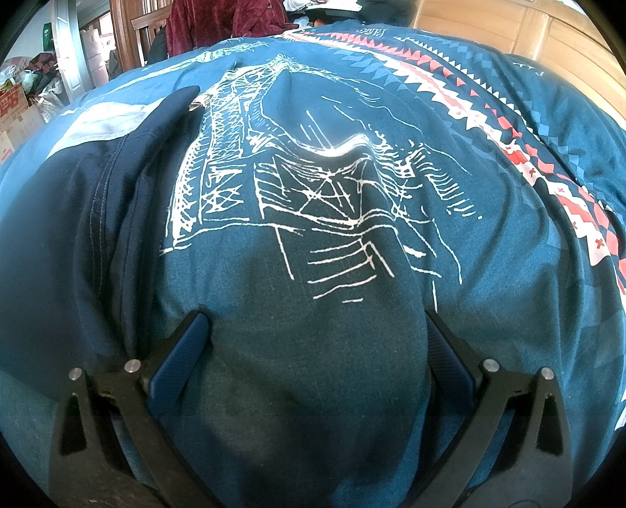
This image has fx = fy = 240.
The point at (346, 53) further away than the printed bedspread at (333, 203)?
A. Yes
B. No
A.
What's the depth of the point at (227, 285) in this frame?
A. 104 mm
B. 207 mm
A.
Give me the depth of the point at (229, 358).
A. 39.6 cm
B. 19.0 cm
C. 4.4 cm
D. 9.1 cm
D.
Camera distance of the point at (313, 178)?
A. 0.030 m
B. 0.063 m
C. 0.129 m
C.
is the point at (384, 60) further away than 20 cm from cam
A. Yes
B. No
A.
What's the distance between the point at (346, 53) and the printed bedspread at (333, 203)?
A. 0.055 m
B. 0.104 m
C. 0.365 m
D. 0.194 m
C.
